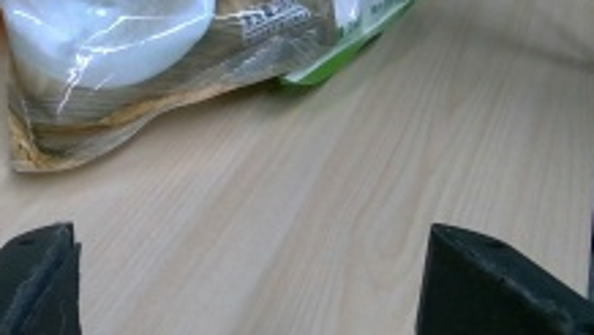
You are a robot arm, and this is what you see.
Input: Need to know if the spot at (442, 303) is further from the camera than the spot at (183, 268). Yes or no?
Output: no
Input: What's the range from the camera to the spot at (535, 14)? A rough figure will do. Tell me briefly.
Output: About 381 millimeters from the camera.
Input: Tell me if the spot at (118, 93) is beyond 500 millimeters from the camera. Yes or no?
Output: no
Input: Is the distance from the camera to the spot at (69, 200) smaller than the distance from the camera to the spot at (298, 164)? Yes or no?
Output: yes
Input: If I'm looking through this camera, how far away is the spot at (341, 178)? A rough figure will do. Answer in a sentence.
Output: That's 240 millimeters.
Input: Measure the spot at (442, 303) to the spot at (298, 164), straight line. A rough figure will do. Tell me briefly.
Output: About 144 millimeters, straight-line.
